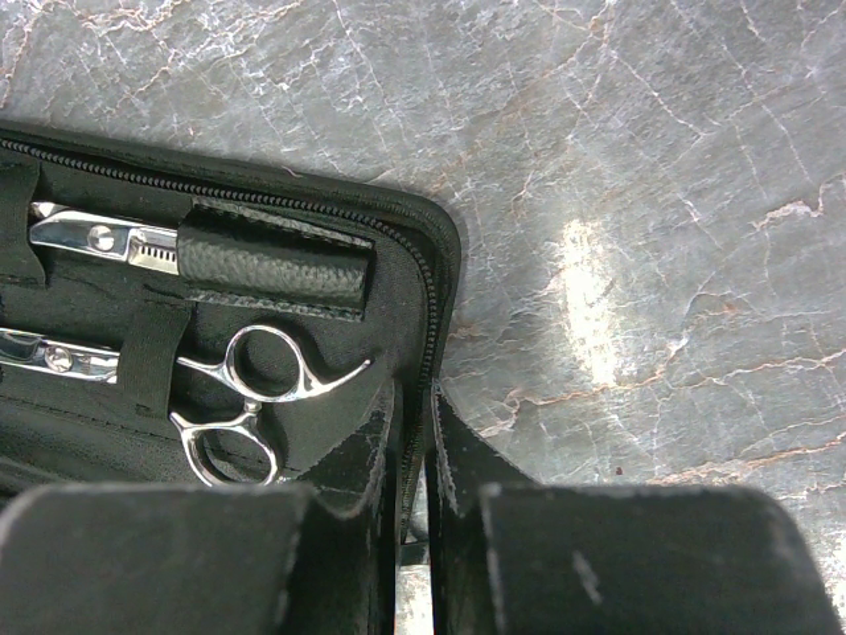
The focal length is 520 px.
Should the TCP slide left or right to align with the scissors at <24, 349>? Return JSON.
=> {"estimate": "left"}
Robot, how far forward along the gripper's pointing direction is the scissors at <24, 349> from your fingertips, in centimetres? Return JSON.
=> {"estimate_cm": 1.6}
